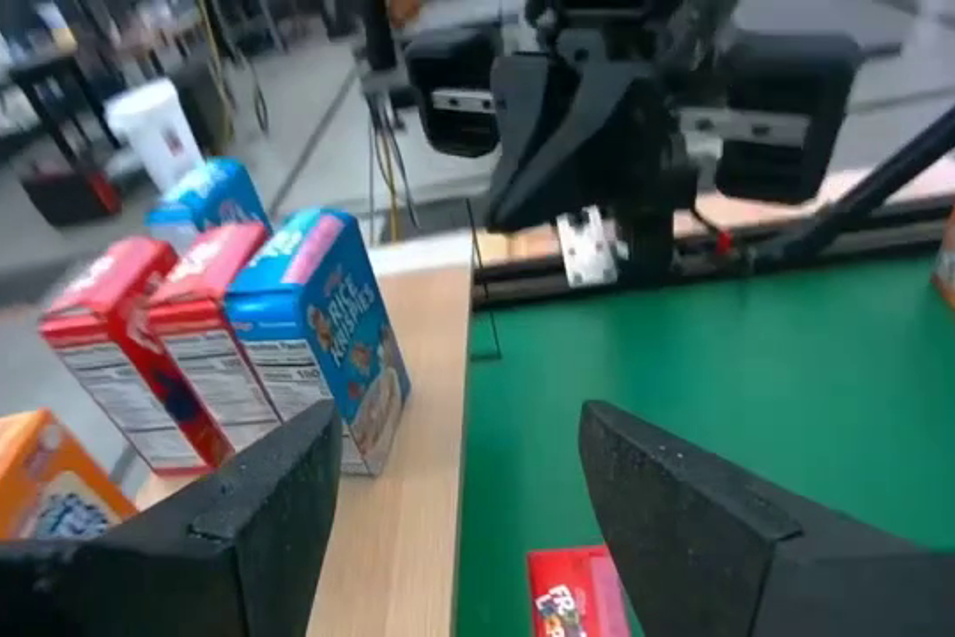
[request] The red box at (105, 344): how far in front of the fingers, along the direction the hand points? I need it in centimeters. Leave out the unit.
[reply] 16.2
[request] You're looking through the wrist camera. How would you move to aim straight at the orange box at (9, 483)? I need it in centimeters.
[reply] 15.0 left, then 6.4 down
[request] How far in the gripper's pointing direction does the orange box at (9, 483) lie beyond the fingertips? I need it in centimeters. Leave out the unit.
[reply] 7.0
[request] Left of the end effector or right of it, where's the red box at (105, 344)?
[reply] left
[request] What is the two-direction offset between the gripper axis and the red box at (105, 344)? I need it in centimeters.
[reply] 16.0 left, then 4.9 down
